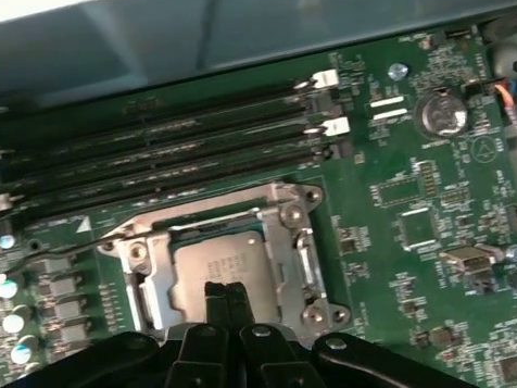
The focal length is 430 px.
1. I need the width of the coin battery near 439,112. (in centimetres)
2.3 cm
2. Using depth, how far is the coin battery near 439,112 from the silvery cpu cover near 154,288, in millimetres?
148 mm
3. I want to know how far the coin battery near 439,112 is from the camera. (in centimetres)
19.2 cm
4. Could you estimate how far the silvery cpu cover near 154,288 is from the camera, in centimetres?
18.4 cm
